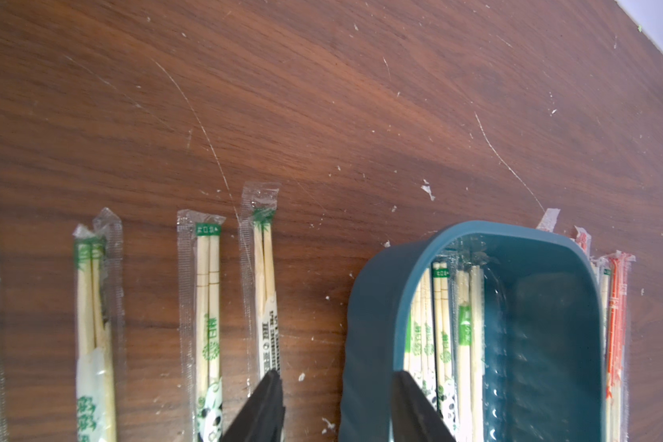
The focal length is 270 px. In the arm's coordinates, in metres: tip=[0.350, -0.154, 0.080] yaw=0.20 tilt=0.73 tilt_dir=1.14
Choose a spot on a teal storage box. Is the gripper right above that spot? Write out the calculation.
Teal storage box: pixel (542, 381)
Where the gripper would land: (283, 330)
Offset right in the image ≈ 0.186 m
Offset up in the image ≈ -0.049 m
Image right, in the arm's axes = (cos(yaw), sin(yaw)) = (cos(0.20), sin(0.20)) = (0.980, 0.199)
Image up, in the arm's axes = (-sin(yaw), cos(yaw)) = (-0.199, 0.980)
Move = offset right × image right + offset up × image up = 0.186 × (0.980, 0.199) + (-0.049) × (-0.199, 0.980) = (0.192, -0.011) m
Goal = tip + move = (0.350, -0.154) + (0.192, -0.011) = (0.542, -0.165) m
Length of the move = √(0.192² + (-0.011)²) = 0.192 m
Lined up (within 0.02 m)? 0.192 ≥ 0.02, so no
